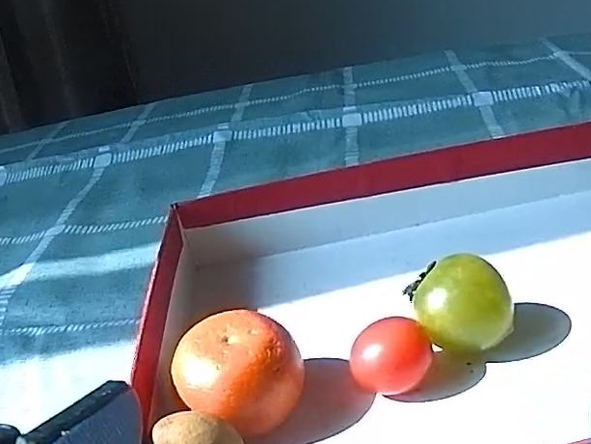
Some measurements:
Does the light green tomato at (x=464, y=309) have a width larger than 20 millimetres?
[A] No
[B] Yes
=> B
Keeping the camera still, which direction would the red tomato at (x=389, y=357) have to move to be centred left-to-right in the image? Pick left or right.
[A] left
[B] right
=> A
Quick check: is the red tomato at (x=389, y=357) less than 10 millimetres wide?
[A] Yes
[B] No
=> B
